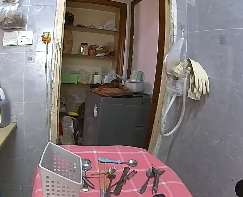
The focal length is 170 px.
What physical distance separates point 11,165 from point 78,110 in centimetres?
131.1

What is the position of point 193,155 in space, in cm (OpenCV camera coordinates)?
(46.7, 31.7, 99.5)

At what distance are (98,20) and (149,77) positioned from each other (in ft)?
3.782

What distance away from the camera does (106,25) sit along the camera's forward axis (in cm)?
219.5

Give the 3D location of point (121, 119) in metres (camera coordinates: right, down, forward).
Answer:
(-0.005, 0.184, 1.499)

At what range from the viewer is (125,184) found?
19.84 inches

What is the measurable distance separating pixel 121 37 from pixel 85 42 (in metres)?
0.477

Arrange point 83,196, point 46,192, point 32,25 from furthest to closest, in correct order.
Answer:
point 32,25 → point 83,196 → point 46,192

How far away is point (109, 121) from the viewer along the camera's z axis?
57.20 inches

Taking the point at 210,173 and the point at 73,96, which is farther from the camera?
the point at 73,96

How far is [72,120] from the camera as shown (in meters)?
1.945

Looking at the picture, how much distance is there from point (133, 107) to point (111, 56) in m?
1.053

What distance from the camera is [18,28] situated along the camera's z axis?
0.797 meters

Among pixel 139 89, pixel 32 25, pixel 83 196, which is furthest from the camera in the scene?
pixel 139 89

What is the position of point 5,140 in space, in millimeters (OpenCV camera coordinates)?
(-524, 171, 654)

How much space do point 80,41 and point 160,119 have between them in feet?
5.200

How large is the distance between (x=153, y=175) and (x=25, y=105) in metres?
0.769

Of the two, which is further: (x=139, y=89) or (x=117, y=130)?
(x=139, y=89)

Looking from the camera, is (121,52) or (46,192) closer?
(46,192)

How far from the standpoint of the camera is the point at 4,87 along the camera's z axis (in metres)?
0.825

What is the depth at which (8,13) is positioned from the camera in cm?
69.5

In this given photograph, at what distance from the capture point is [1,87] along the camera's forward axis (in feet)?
2.684

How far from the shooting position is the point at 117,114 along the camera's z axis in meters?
1.472
